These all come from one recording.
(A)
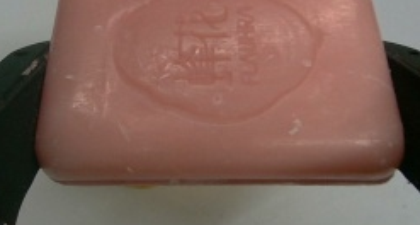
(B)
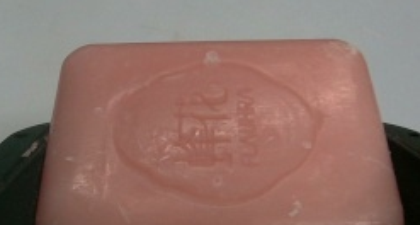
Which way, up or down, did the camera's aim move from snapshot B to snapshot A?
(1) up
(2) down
(2) down
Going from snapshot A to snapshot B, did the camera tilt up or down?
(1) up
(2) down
(1) up
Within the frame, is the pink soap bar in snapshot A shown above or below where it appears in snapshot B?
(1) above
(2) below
(1) above
